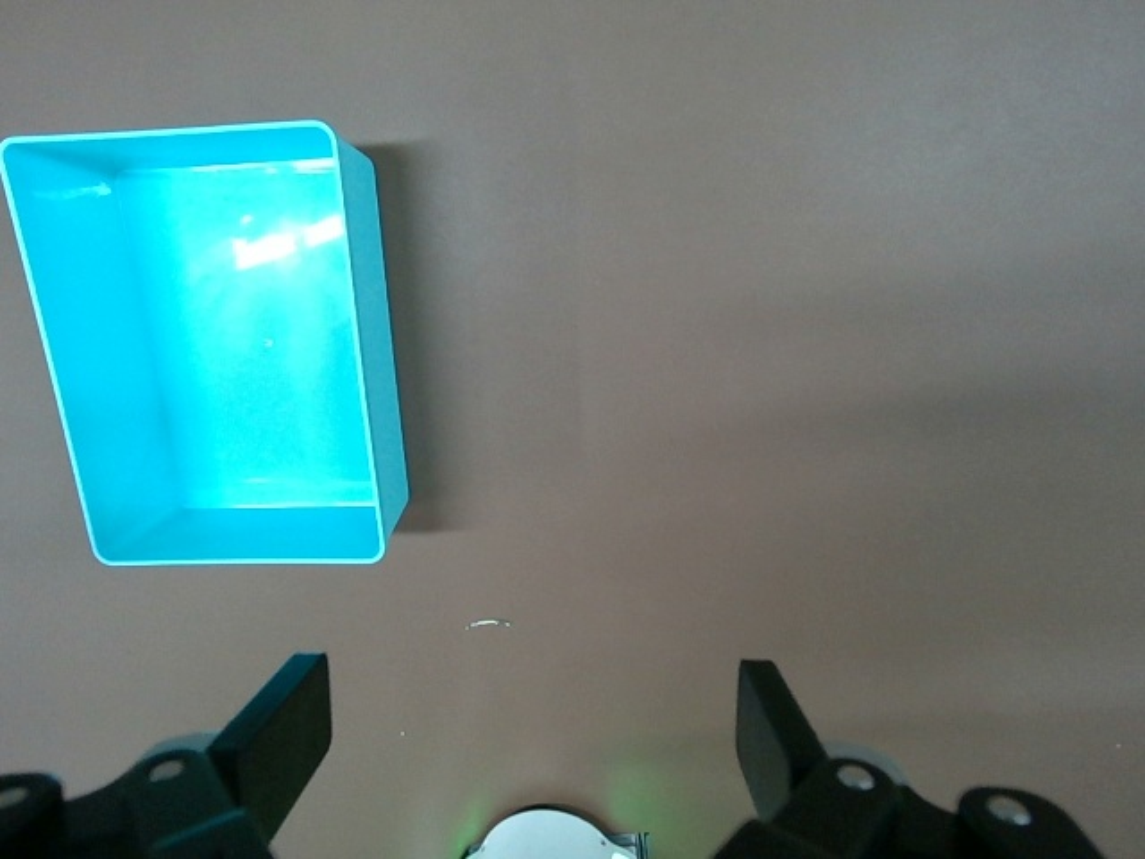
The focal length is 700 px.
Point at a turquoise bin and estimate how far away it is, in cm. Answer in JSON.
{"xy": [204, 267], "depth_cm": 58.7}
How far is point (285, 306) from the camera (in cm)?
59.2
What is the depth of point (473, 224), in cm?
56.5
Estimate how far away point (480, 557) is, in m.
0.643
